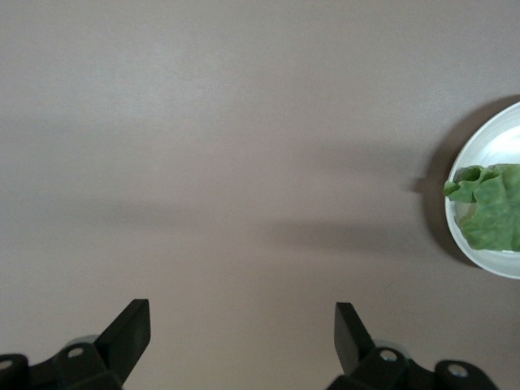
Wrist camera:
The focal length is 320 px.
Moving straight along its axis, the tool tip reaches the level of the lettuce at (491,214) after 17 centimetres.
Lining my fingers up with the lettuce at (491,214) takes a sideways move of 26 centimetres to the right.
